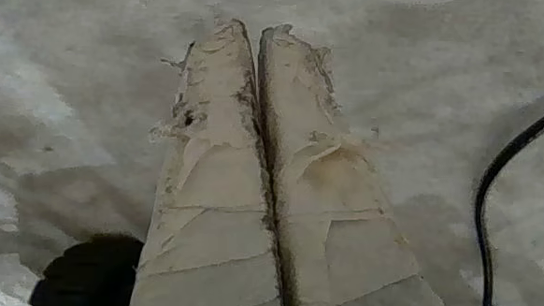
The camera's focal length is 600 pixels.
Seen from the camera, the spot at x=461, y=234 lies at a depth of 0.355 metres.
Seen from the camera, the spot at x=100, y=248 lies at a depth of 0.454 metres.
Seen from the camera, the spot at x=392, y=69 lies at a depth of 0.247 metres.
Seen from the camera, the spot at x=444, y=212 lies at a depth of 0.338 metres.
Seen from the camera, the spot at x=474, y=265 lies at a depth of 0.386 metres.
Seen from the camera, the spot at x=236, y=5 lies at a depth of 0.228 metres.
